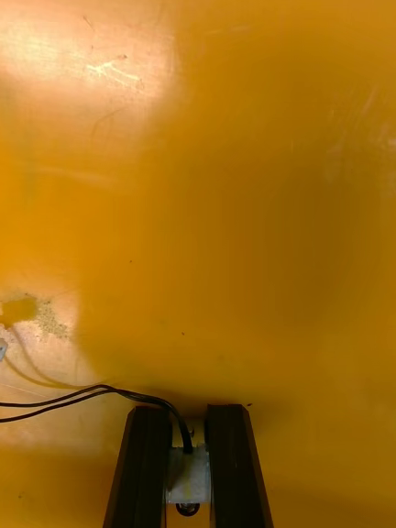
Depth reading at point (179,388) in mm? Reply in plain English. Around 97 mm.
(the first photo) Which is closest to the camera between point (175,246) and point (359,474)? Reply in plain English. Going with point (175,246).
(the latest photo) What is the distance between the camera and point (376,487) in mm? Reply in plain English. Looks like 110 mm.
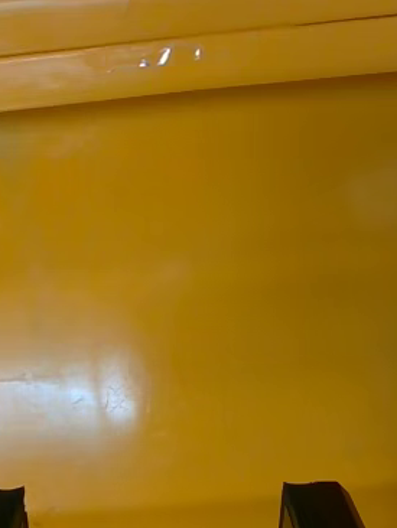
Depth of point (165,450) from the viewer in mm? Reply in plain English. It's about 301 mm away.
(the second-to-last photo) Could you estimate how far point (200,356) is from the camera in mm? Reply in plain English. Point (200,356) sits about 93 mm away.
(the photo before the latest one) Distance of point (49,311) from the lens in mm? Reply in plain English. Point (49,311) sits about 89 mm away.
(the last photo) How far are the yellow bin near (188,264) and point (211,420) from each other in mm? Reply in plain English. roughly 89 mm
